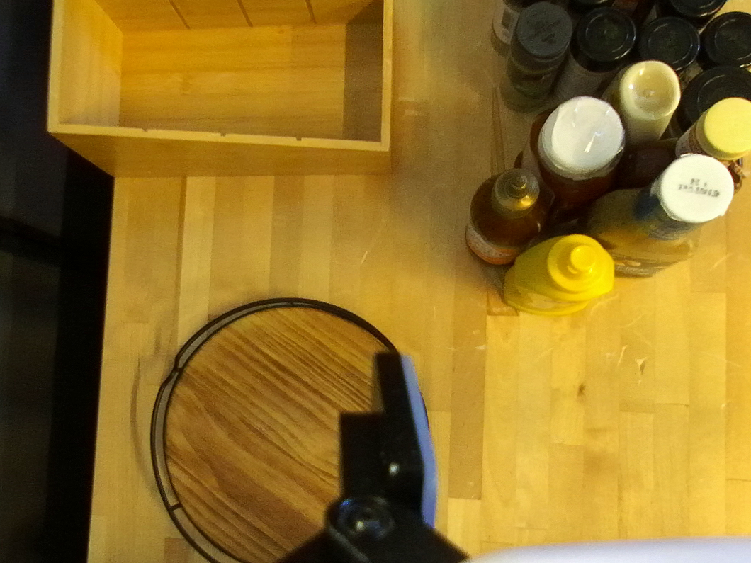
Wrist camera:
front-most of the white cap @ (579, 143), the wooden box = the white cap
object width the white cap @ (579, 143) = 55 mm
nearer the camera, the yellow bottle @ (560, 273) or the round wooden tray = the yellow bottle
